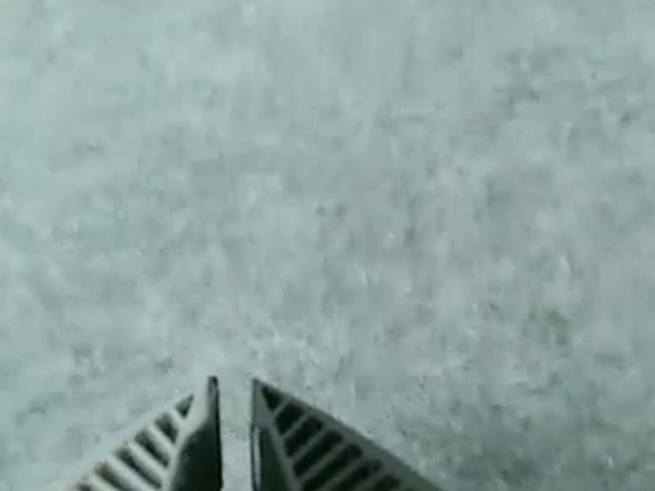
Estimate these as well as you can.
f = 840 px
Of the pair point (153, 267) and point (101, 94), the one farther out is point (101, 94).
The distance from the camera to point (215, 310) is 21.8 centimeters.
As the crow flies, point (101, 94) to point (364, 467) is 19.9 centimeters.
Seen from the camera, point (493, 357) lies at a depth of 19.5 centimeters.
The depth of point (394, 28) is 25.5 centimeters.
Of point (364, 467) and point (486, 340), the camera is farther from point (486, 340).
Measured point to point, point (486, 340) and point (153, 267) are 9.2 centimeters apart.
